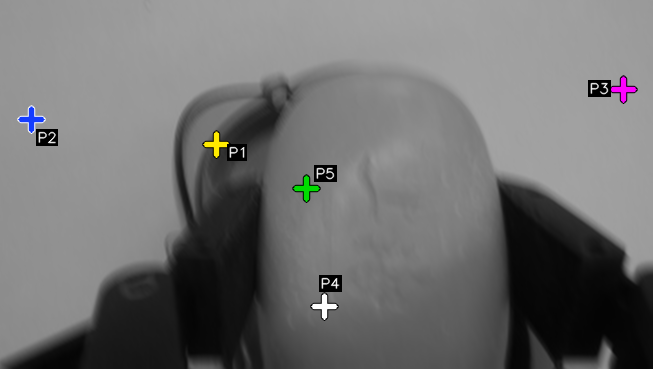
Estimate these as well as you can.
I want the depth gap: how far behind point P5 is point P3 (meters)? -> 0.116 m
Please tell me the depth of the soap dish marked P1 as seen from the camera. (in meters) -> 0.136 m
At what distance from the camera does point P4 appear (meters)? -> 0.071 m
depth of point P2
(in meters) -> 0.190 m
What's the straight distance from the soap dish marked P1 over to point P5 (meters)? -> 0.067 m
